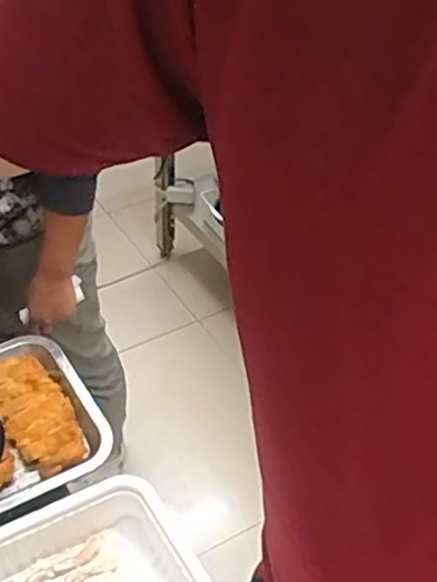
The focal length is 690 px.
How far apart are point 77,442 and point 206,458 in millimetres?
992

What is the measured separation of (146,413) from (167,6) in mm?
1528

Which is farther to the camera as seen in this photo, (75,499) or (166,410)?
(166,410)

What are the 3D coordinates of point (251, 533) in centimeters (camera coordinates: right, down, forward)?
(6.7, 51.4, 147.6)

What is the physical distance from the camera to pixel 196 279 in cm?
213.0

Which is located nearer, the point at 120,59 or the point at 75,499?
the point at 120,59

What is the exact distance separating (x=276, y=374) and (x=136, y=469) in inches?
53.46

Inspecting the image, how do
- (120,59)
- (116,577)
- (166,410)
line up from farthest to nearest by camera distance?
(166,410)
(116,577)
(120,59)

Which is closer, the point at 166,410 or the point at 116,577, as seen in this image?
the point at 116,577

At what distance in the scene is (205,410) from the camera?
172.7 cm

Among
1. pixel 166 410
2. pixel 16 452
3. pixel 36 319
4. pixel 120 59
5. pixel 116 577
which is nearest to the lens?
pixel 120 59

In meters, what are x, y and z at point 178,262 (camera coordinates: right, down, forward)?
(-0.125, -0.085, 2.104)

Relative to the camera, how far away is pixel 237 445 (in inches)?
65.94

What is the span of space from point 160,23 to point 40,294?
2.515ft

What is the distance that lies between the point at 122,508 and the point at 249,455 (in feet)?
3.423

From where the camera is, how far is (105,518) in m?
0.636

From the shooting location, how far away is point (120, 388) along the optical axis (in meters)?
1.344

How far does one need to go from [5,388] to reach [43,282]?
0.274 meters

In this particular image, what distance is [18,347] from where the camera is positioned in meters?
0.778

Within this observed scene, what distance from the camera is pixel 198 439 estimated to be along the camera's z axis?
5.495ft

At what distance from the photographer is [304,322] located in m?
0.284

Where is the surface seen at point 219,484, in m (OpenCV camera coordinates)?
(0.000, 0.442, 1.583)

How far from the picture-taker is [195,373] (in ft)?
5.902
